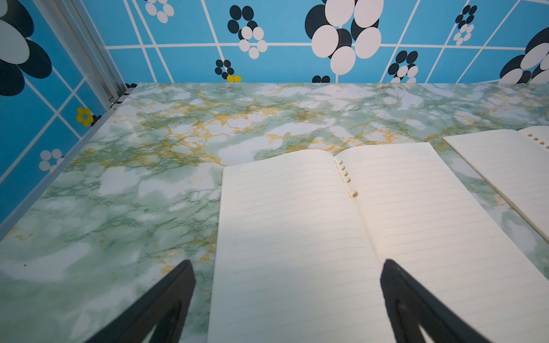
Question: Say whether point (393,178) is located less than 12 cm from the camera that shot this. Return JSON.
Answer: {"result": false}

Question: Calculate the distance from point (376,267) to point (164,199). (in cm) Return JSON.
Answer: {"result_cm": 23.0}

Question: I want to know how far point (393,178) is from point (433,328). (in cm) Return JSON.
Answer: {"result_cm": 21.0}

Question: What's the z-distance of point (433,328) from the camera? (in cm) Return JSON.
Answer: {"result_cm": 6.2}

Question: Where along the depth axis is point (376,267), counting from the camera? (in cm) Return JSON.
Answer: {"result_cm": 17.7}

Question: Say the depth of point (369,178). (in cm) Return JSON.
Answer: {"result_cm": 24.3}

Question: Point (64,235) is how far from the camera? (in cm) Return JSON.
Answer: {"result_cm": 18.7}

